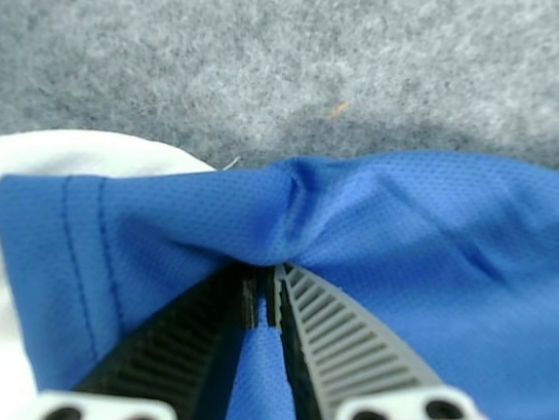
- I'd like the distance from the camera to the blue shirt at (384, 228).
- About 4.5 in.
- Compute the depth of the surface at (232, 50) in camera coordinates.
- Around 3.7 in.
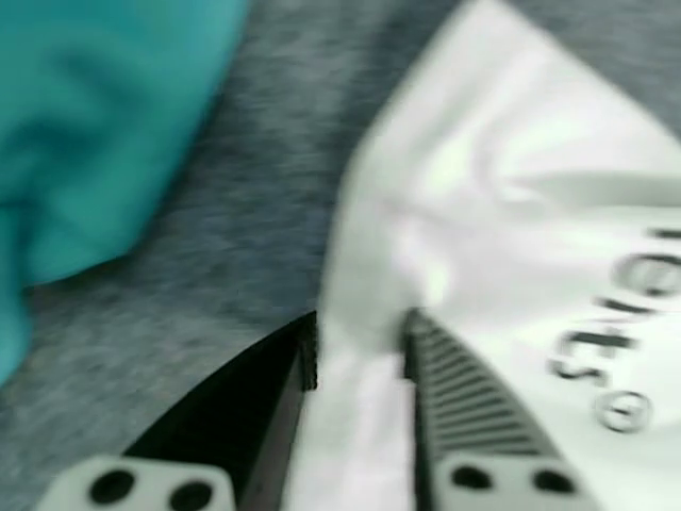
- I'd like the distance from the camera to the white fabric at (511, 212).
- About 4.4 in.
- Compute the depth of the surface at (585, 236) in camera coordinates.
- Around 4.5 in.
